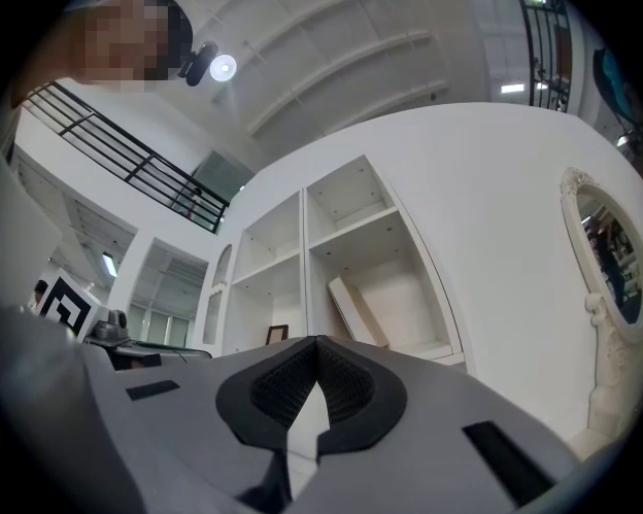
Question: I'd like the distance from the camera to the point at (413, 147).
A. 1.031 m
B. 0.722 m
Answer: B.

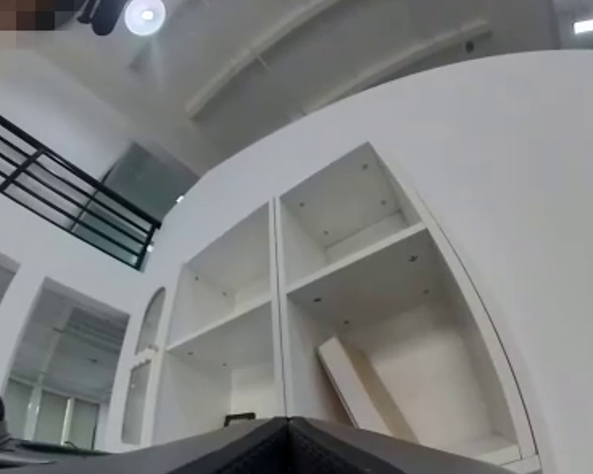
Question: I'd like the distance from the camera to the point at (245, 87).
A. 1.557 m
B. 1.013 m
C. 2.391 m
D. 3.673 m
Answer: D.

